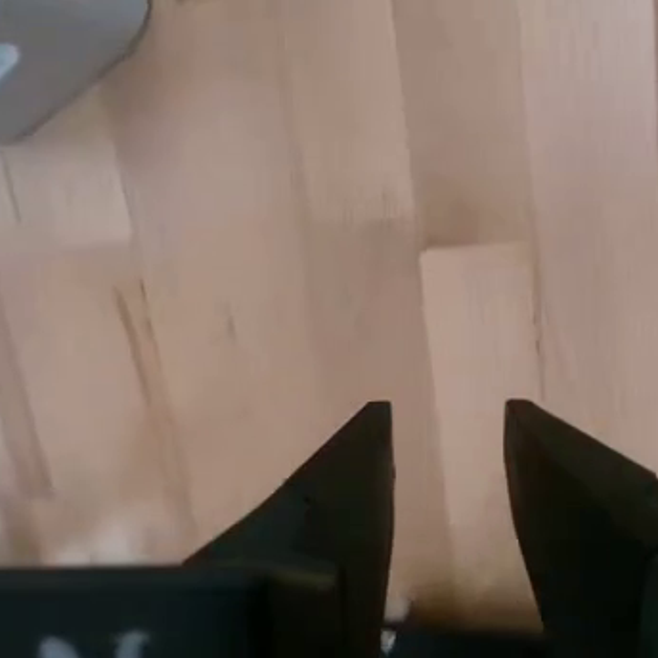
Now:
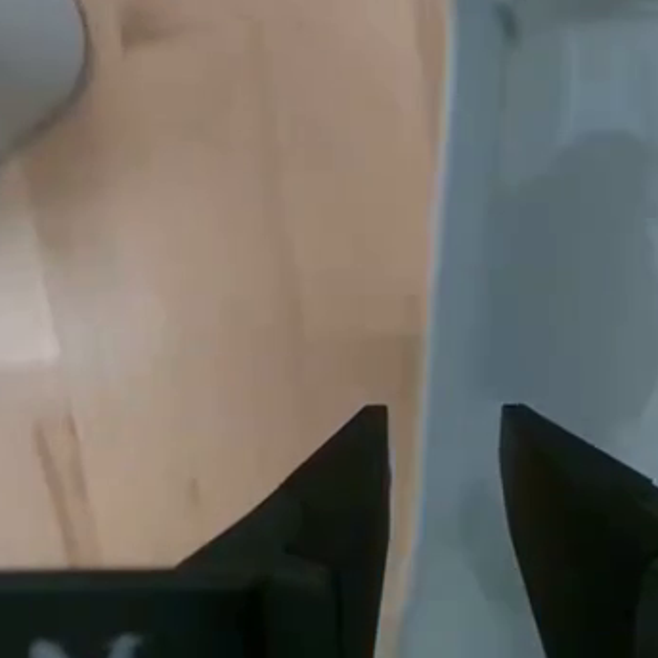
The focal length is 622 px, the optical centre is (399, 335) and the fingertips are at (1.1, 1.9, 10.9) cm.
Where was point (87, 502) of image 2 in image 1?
[154, 344]
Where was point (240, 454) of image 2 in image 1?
[265, 306]
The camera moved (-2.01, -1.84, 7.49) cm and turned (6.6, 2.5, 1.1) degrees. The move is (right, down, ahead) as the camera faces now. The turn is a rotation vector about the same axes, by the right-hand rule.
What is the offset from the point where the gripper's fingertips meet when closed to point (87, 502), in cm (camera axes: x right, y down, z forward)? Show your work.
Match in image 1: (154, 344)
Lens distortion: small
Corrected for the turn = (154, 344) rotated by (-6.6, -2.5, -1.1) degrees = (121, 422)
Parallax in y = 422 - 502 = -80 px
Pixels from centre = 422 - 335 = 87 px
Depth = (focal length * move down - pixels from centre * move ahead) / parallax = (622 * (-1.84) - 87 * 7.49) / (-80) = (-1144.48 - 651.63) / (-80) = -1796.11 / (-80) = 22.5 cm
Right of the camera ≈ -11.5 cm
Down from the camera ≈ 6.1 cm
From the fingertips = (right, down, depth) - fingertips = (-11.5, 6.1, 22.5) - (1.1, 1.9, 10.9) = (-12.6, 4.2, 11.6) cm
Between the fingers? no
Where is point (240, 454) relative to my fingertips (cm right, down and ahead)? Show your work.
Match in image 1: (265, 306)
Lens distortion: small
Corrected for the turn = (265, 306) rotated by (-6.6, -2.5, -1.1) degrees = (236, 381)
Parallax in y = 381 - 454 = -73 px
Pixels from centre = 381 - 335 = 46 px
Depth = (focal length * move down - pixels from centre * move ahead) / parallax = (622 * (-1.84) - 46 * 7.49) / (-73) = (-1144.48 - 344.54) / (-73) = -1489.02 / (-73) = 20.4 cm
Right of the camera = (x - centre x) * depth / focal length = (240 - 399) * 20.4 / 622 = -5.2 cm
Down from the camera = (y - centre y) * depth / focal length = (454 - 335) * 20.4 / 622 = 3.9 cm
From the fingertips = (right, down, depth) - fingertips = (-5.2, 3.9, 20.4) - (1.1, 1.9, 10.9) = (-6.3, 2.0, 9.5) cm
Between the fingers? no
